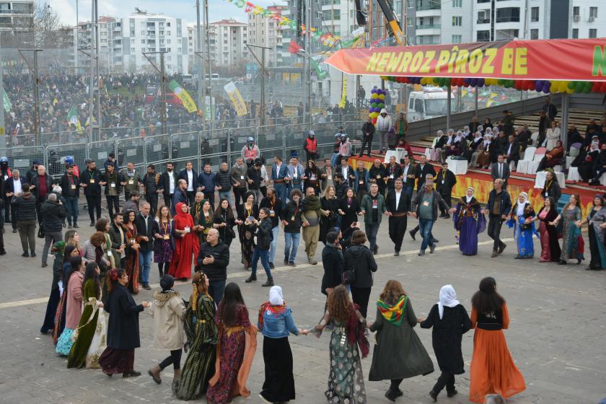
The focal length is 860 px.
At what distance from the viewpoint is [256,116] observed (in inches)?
1369

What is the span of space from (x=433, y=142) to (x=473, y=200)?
1235cm

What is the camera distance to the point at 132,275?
571 inches

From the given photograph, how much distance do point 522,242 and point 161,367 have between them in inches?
385

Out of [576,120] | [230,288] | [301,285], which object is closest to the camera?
[230,288]

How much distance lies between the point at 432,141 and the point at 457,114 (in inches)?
78.6

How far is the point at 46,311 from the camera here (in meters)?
12.4

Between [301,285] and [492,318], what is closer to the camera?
[492,318]

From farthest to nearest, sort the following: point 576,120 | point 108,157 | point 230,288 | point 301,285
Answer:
point 576,120 → point 108,157 → point 301,285 → point 230,288

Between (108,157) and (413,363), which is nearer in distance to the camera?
(413,363)

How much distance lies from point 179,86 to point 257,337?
22.0 meters

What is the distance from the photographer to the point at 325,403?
9344 millimetres

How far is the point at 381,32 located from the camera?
39406 mm

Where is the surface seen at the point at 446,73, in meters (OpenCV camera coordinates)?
(4.01, -3.59, 23.98)

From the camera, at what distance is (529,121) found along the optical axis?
31.5 meters

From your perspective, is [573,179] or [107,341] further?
[573,179]

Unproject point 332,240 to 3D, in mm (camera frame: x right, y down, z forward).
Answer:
(399, 527, 11688)

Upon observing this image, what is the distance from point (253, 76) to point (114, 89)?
5.89 meters

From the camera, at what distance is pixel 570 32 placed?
3581cm

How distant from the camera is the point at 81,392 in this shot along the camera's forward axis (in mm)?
9828

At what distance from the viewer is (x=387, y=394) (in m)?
9.40

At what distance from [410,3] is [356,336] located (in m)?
66.2

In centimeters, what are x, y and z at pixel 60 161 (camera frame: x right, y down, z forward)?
(-634, -107, 2242)
